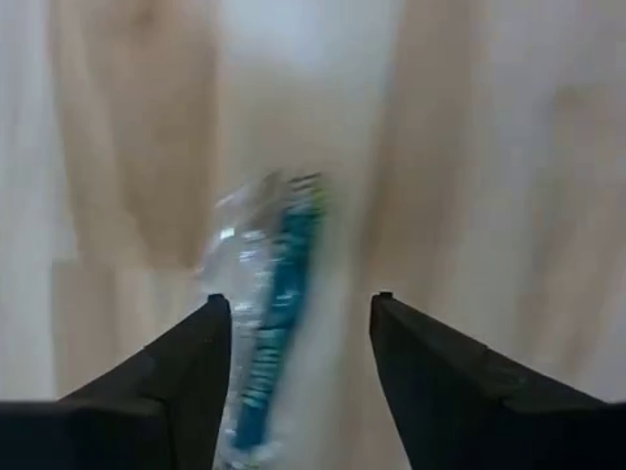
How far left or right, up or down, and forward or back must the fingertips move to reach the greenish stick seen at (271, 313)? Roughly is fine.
8 millimetres to the left / 11 millimetres down / 18 millimetres forward
